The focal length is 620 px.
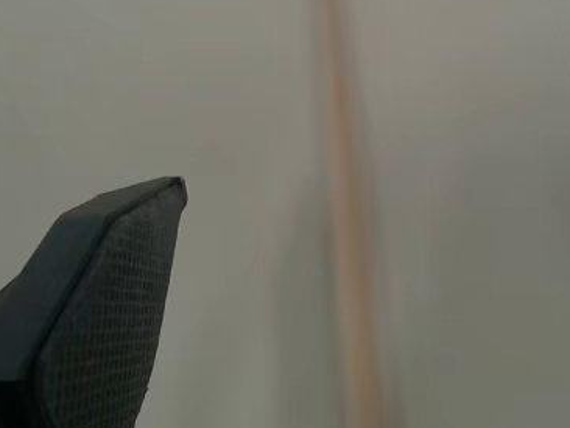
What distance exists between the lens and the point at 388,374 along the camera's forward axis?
14.8cm

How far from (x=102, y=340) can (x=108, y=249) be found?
10 millimetres

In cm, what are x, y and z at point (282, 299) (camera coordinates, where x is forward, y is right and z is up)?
(15.5, 0.0, -2.1)

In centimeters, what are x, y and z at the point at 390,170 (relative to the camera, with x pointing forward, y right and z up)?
(17.0, 2.9, 1.2)

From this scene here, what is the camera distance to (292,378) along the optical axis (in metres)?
0.146

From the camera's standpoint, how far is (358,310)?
0.155 meters

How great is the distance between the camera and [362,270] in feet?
0.521

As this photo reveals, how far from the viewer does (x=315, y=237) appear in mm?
163

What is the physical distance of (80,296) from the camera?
68 millimetres

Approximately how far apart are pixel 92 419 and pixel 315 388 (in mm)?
82

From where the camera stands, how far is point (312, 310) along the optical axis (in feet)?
0.506

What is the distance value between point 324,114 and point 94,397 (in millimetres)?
122

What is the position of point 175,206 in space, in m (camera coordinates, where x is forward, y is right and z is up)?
(0.101, -0.017, 0.001)

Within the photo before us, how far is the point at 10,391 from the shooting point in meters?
0.060

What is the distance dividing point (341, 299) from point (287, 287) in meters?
0.014

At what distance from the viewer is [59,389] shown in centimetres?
6.5
